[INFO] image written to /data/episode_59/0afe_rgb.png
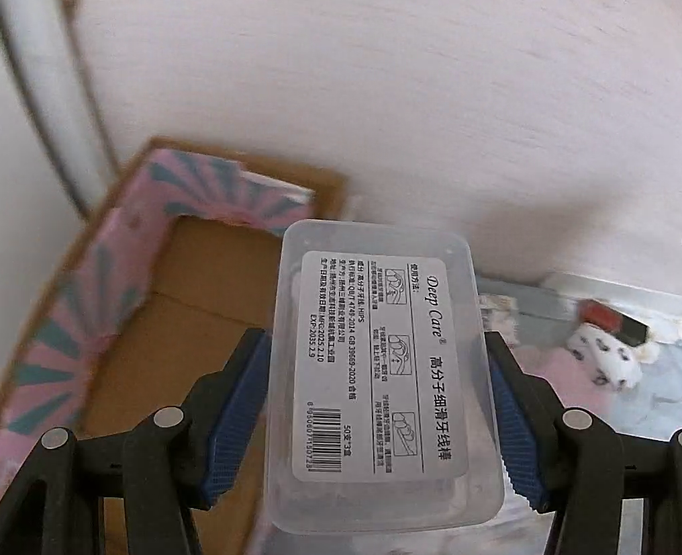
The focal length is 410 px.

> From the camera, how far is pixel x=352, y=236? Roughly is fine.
13 cm
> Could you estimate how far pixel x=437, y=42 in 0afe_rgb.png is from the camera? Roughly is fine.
22 cm
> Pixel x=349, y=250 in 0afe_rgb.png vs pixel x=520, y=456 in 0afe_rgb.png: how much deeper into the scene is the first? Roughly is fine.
5 cm
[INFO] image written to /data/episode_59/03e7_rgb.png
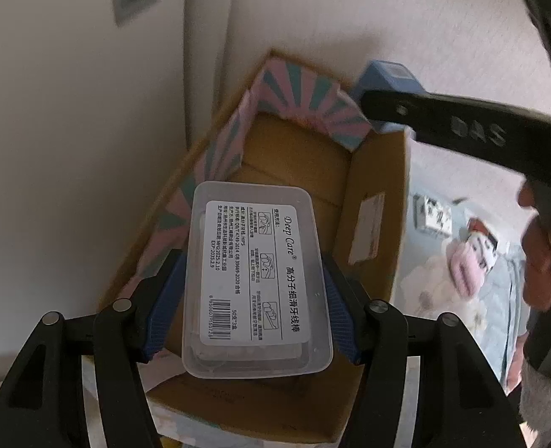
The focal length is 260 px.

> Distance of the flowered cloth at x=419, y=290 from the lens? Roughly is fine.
32 cm
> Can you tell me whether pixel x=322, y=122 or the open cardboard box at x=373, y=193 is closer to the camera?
The open cardboard box at x=373, y=193
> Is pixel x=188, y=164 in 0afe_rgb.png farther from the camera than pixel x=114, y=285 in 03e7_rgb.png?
Yes
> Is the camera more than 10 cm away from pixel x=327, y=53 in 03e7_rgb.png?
Yes
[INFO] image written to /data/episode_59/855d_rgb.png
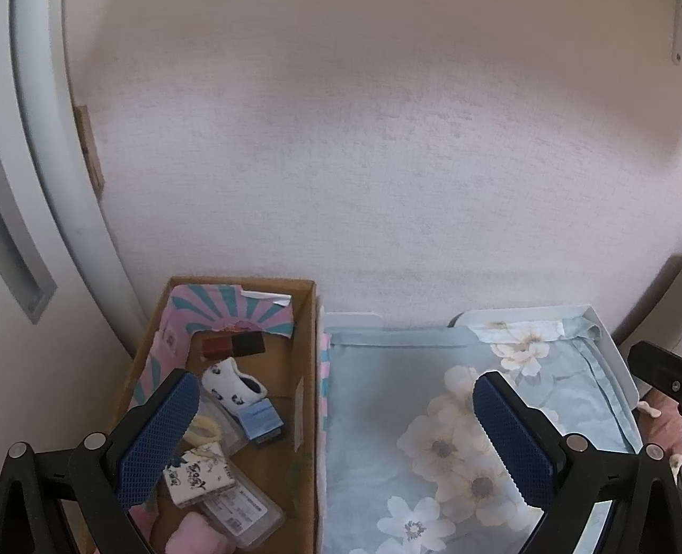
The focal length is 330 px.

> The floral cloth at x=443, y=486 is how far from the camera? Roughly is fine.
33 cm
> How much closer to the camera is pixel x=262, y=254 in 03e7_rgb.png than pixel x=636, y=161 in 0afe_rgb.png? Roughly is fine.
13 cm
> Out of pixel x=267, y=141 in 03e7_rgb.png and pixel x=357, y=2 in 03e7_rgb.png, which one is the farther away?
Pixel x=267, y=141 in 03e7_rgb.png
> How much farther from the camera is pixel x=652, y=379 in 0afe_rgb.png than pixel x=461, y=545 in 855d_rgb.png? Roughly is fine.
5 cm
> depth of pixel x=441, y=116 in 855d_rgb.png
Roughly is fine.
33 cm
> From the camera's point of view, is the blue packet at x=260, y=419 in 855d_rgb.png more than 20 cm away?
Yes
